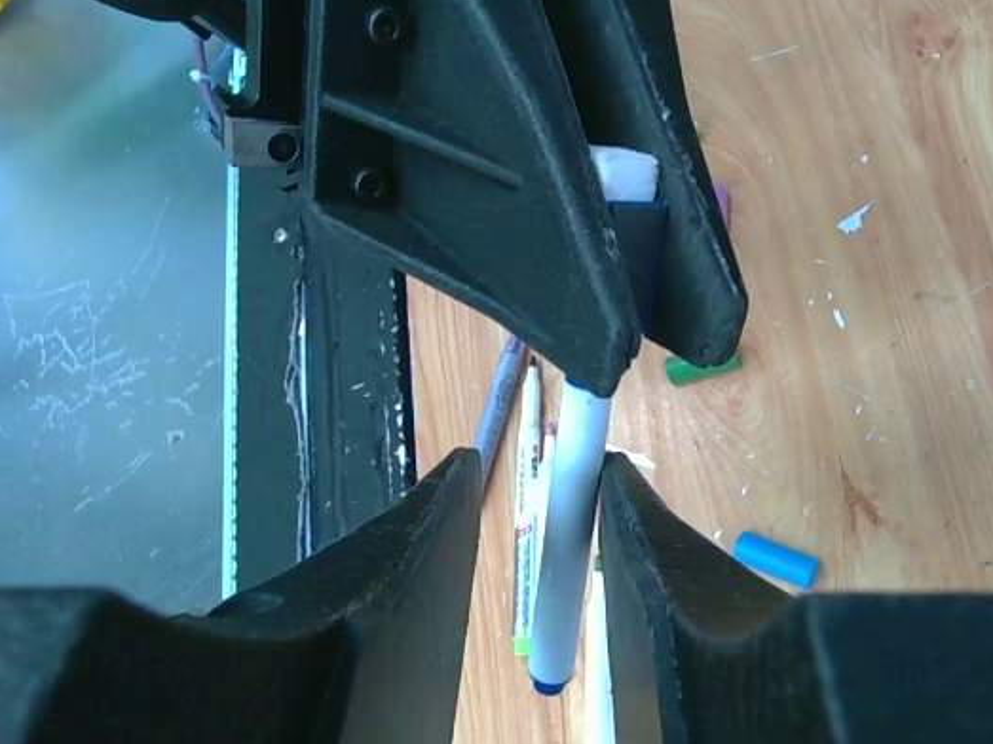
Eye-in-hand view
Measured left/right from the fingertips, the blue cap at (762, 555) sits 8.0 cm right.
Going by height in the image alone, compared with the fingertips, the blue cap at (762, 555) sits lower.
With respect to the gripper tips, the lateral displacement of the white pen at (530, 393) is 1.2 cm left.
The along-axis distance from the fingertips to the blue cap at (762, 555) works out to 4.9 cm.
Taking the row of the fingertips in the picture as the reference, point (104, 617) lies below it.
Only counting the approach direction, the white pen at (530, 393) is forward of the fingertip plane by 13.5 cm.
